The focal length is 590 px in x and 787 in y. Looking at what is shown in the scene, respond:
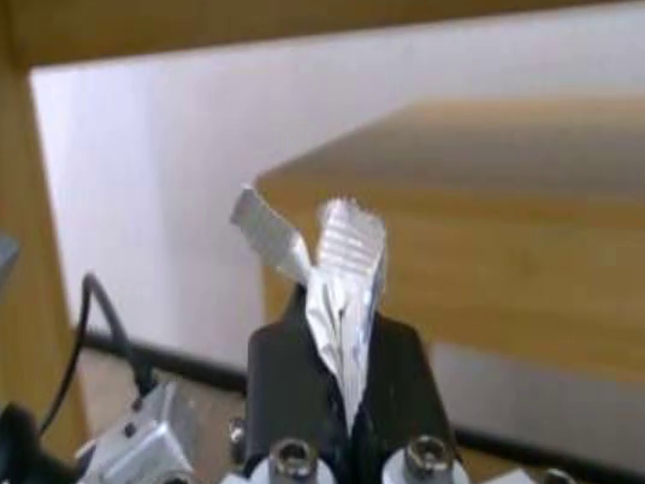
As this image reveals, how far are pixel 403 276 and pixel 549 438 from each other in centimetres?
59.6

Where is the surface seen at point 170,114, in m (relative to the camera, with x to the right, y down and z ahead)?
(-0.287, -0.179, 1.109)

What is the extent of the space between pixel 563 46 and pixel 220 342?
723 mm

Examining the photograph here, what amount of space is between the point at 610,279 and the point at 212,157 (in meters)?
0.819

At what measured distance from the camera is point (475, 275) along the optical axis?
0.410m

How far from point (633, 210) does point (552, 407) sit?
1.981 feet

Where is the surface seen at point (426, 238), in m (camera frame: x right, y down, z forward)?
(0.073, -0.001, 0.422)

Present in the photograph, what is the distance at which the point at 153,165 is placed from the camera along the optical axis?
1.158 metres

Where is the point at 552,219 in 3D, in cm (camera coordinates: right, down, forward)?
(14.3, -0.9, 38.0)

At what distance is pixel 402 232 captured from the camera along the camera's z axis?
42.9 centimetres

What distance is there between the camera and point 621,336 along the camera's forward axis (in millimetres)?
372

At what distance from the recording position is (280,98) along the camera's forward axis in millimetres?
991

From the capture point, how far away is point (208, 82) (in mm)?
1054

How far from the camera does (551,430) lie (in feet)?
2.980

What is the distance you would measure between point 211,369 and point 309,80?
19.34 inches

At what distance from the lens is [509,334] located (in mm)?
406

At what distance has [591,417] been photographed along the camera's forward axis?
876 millimetres
